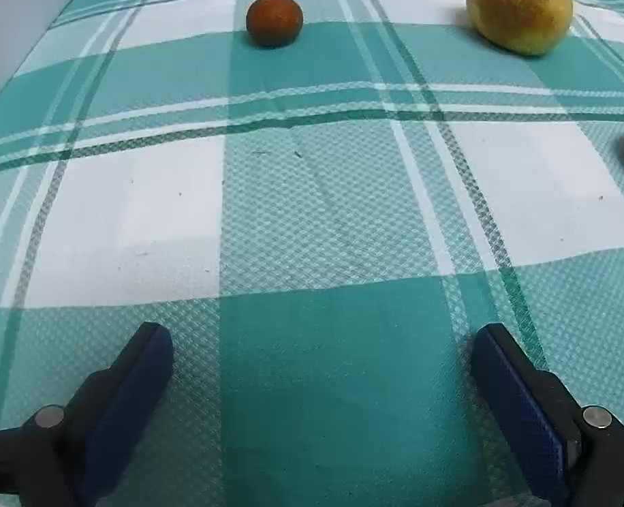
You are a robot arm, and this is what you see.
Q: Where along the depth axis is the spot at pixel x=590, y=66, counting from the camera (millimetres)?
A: I'd say 209 mm.
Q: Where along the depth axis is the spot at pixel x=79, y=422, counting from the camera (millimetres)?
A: I'd say 70 mm.
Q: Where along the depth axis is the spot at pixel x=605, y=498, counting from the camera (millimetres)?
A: I'd say 48 mm.
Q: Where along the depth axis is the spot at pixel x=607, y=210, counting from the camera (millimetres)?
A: I'd say 143 mm.
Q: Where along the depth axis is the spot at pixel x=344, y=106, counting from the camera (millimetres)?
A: I'd say 177 mm.
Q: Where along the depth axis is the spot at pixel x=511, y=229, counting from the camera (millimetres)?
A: I'd say 138 mm.
